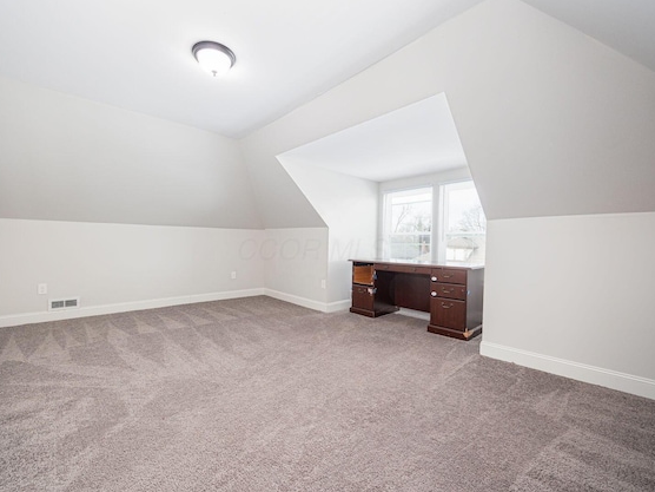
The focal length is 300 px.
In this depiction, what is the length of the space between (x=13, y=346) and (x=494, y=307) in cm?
454

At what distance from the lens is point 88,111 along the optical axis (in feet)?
9.58

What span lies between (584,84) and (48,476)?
11.2 ft

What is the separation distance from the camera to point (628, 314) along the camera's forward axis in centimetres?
228

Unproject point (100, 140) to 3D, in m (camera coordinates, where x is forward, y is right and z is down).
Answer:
(3.18, -2.49, -1.14)

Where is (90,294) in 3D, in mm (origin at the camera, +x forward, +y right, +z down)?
(3879, -3193, 650)

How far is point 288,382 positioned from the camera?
222cm

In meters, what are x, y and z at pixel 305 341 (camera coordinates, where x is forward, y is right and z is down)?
(3.15, -0.24, 1.00)

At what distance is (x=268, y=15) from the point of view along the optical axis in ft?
5.96

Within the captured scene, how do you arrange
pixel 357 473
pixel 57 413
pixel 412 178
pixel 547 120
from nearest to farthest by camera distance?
pixel 357 473 < pixel 57 413 < pixel 547 120 < pixel 412 178

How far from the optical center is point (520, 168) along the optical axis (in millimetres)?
2445

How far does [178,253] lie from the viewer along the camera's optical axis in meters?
4.72

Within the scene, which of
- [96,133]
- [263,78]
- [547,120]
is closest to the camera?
[547,120]

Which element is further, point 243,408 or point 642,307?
point 642,307

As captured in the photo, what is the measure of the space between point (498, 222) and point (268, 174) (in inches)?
114

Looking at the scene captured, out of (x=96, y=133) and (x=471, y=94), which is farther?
(x=96, y=133)

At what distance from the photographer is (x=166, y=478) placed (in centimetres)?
128

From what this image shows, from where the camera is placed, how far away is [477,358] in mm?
2819

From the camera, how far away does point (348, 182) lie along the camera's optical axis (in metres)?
4.77

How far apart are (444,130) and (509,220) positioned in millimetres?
1027

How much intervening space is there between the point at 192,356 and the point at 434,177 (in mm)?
3884

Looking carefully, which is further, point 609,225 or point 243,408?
point 609,225

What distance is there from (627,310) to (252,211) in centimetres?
466
